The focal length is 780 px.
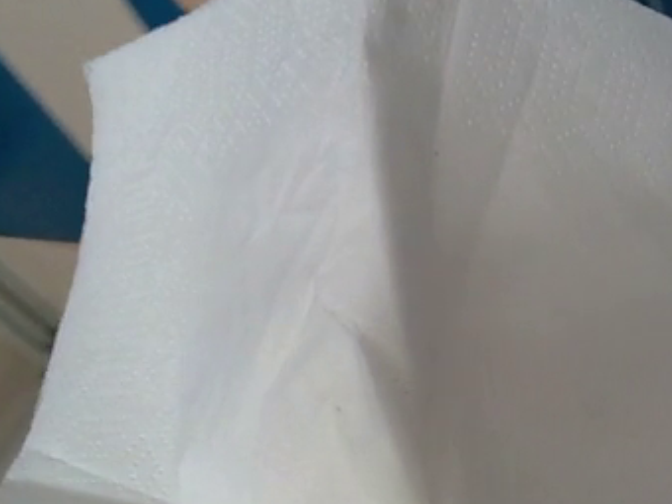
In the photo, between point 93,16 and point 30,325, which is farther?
point 30,325

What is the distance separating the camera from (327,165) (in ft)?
0.384

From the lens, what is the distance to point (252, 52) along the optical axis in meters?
0.137

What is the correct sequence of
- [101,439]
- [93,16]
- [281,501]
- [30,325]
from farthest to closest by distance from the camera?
1. [30,325]
2. [93,16]
3. [101,439]
4. [281,501]

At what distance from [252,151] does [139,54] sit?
43mm

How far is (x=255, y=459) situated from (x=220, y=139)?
0.055 meters

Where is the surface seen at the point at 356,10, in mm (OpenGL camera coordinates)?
(4, 36, -121)

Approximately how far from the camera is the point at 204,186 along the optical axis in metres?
0.139

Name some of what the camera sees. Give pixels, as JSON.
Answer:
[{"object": "soft white napkin", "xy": [510, 261]}]

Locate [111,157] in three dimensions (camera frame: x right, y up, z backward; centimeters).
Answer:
(-4.2, 1.8, -15.9)

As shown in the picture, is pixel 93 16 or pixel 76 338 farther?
pixel 93 16

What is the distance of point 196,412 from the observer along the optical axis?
0.414 ft

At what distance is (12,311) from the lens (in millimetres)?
815

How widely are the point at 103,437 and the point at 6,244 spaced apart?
651 millimetres

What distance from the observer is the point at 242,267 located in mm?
127

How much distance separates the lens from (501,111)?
0.122 m

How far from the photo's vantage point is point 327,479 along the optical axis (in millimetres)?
102
